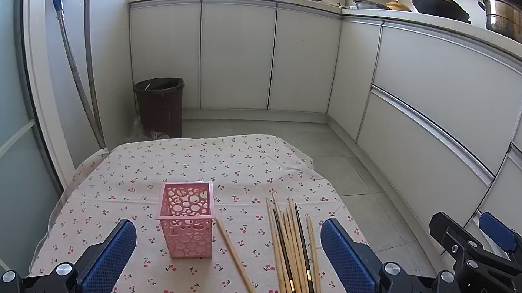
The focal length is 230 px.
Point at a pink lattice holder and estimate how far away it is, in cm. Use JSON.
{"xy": [187, 209], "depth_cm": 36.5}
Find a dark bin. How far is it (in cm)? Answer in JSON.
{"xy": [158, 96], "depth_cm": 98.3}
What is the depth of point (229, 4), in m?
1.001
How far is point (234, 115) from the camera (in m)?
1.377
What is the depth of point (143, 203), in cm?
43.2
